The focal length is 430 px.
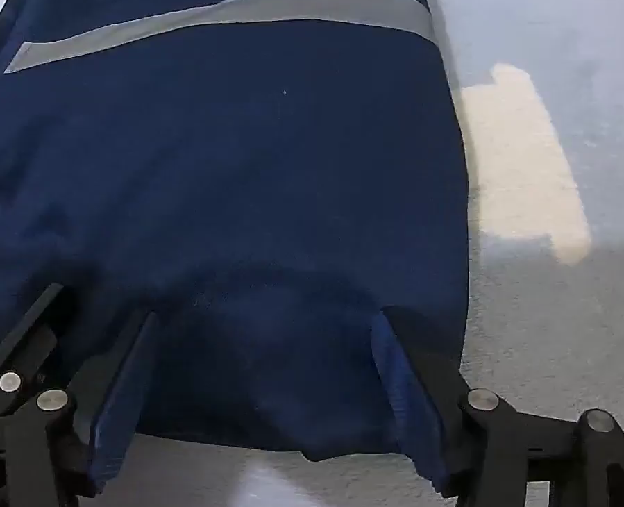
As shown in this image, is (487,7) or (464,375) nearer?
(464,375)

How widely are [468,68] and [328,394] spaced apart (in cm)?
15.4

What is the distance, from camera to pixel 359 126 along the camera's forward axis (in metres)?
0.13

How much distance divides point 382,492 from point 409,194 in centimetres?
9.3

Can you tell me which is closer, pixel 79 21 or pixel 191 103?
pixel 191 103

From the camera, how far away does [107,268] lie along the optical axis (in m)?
0.12

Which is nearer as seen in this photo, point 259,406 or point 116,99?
point 259,406

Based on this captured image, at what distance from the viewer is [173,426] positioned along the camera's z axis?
117 millimetres

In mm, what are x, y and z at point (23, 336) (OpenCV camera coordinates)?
(-83, 27, 103)

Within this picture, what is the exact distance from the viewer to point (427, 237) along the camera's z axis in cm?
12.3

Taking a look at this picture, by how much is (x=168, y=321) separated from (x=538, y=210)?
0.446ft

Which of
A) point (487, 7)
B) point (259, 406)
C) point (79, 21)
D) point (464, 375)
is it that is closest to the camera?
point (259, 406)

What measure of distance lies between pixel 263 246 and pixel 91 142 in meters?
0.08

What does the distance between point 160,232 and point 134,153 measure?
33 millimetres

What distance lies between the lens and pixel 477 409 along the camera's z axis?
3.05 inches

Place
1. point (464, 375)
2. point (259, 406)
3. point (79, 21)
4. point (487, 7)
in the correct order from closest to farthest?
point (259, 406) < point (464, 375) < point (79, 21) < point (487, 7)

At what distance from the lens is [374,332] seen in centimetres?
11.1

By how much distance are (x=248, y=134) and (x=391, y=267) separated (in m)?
0.06

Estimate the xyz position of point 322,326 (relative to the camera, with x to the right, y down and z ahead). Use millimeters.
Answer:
(3, 19, 113)

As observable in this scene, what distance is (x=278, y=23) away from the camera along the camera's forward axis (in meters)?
0.15

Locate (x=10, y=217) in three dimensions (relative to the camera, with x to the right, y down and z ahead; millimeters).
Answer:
(-114, -11, 134)

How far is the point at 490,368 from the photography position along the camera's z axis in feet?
0.43

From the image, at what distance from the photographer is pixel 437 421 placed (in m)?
0.08
